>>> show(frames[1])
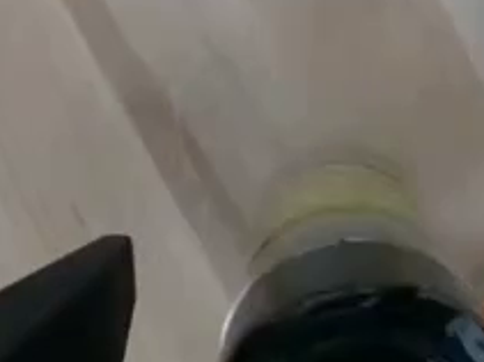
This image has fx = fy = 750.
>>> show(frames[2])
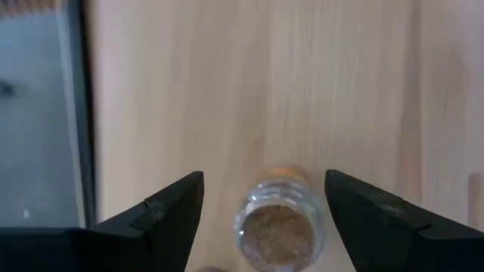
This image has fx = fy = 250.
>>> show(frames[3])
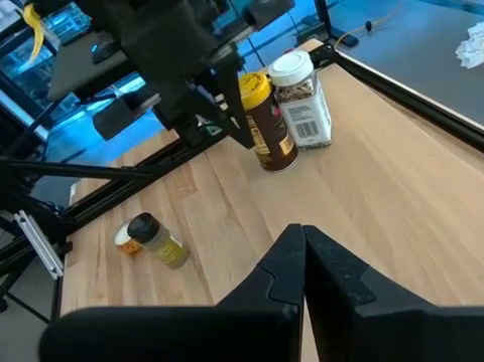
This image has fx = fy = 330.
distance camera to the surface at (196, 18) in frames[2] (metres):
0.149
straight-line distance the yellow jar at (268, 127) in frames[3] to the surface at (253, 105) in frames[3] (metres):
0.031
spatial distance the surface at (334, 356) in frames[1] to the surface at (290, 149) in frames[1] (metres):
0.105
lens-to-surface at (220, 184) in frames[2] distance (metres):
0.156
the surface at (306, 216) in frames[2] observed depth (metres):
0.097
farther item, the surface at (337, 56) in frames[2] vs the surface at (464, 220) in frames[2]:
surface at (464, 220) in frames[2]
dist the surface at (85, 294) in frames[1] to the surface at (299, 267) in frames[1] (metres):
0.035
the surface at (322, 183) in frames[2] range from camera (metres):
0.145
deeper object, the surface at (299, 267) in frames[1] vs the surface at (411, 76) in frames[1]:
surface at (411, 76) in frames[1]
